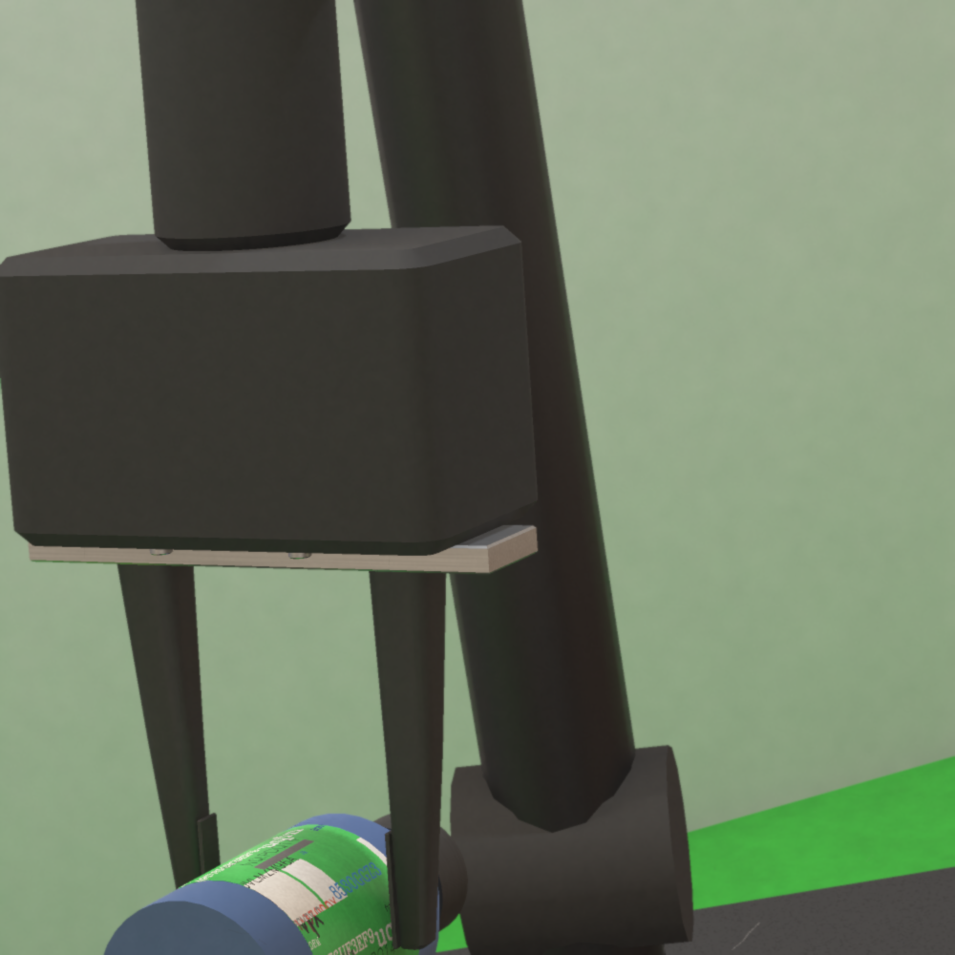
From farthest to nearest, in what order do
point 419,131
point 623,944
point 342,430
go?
1. point 623,944
2. point 419,131
3. point 342,430

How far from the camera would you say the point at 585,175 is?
319.9cm

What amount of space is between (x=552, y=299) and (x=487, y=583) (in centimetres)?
10.5

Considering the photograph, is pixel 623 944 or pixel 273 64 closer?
pixel 273 64

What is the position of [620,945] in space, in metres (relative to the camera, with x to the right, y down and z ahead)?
(0.053, 0.172, 1.212)

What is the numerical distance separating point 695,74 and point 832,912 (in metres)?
1.848

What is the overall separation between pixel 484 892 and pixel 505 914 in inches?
0.45

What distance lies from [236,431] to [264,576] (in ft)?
8.259

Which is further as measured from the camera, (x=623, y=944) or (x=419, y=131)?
(x=623, y=944)

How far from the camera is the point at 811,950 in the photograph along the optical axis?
1427 millimetres

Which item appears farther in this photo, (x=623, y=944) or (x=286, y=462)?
(x=623, y=944)

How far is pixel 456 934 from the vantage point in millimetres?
3264

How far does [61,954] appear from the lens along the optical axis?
3221 millimetres

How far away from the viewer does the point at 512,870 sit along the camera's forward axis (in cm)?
119.6

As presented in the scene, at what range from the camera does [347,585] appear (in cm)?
322.3

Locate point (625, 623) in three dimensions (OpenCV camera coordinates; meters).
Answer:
(0.149, 0.147, 3.330)

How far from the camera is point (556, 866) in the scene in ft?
3.916

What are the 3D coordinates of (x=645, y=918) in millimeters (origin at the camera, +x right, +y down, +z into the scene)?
(61, 160, 1197)

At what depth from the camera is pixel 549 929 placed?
1.202 metres

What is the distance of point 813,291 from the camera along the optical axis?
3.308 m

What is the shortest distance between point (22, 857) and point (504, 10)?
218.2cm

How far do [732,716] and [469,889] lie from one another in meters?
2.215

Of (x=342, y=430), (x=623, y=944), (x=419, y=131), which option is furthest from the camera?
(x=623, y=944)
